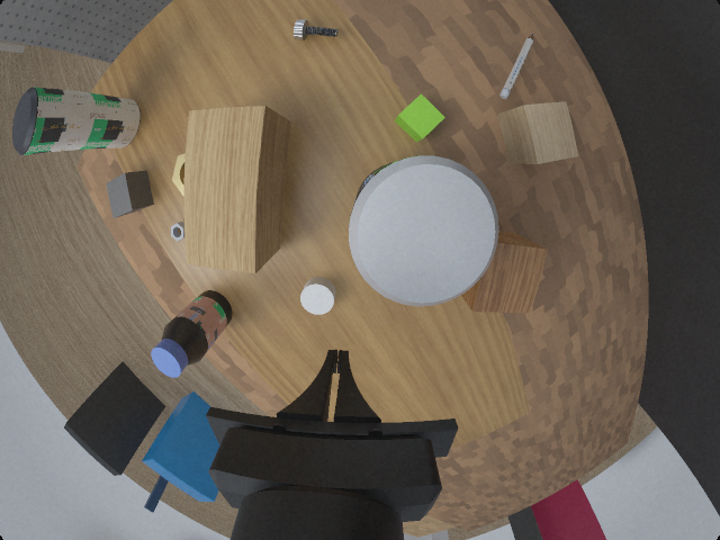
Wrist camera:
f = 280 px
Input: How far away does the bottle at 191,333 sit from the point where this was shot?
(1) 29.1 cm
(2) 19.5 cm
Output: 2
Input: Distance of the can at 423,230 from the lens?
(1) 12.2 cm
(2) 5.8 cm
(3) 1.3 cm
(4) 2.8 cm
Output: 1
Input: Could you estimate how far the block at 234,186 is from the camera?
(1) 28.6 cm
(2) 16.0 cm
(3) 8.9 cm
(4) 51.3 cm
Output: 2
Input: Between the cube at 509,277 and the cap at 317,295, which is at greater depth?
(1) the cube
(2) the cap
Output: 2
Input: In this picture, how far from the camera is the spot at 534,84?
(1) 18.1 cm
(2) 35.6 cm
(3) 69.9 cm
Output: 1
